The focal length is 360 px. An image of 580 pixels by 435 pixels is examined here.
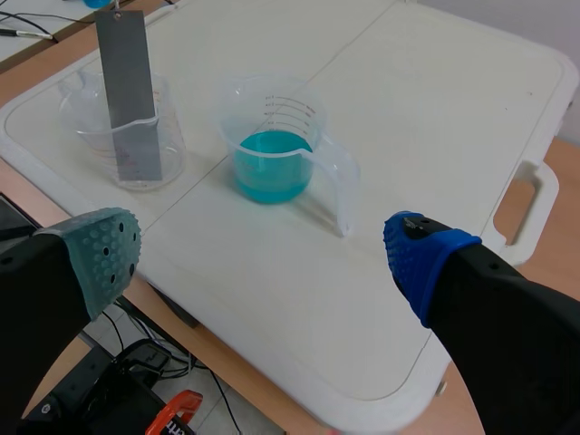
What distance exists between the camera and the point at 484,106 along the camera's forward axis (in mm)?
426

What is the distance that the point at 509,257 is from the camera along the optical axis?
33.6cm

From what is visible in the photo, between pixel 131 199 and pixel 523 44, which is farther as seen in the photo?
pixel 523 44

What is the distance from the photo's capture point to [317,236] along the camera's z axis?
33.2 cm

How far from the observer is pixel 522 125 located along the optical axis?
41.1 cm

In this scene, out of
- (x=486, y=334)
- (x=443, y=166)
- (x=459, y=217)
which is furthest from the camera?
(x=443, y=166)

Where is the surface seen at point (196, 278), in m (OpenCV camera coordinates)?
(-0.086, 0.055, 0.308)

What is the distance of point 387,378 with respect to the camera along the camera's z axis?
0.269 m

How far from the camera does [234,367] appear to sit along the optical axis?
47.5 centimetres

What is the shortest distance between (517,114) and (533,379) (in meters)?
0.443

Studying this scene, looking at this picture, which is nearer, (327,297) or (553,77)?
(327,297)

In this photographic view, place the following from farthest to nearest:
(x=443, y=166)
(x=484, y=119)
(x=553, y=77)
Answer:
(x=553, y=77), (x=484, y=119), (x=443, y=166)

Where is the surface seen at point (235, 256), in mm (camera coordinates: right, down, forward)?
(-54, 38, 320)

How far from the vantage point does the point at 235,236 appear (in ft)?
1.086

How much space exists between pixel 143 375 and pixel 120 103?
1.458 ft

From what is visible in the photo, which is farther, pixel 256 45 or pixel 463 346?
pixel 256 45

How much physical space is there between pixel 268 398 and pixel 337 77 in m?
0.420

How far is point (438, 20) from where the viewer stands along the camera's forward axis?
52.1 cm

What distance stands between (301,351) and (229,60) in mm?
375

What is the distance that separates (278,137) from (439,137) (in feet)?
0.612

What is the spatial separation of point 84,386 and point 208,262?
0.293m

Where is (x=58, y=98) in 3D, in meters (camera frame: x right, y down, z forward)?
(-0.284, -0.140, 0.419)

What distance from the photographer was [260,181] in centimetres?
31.6
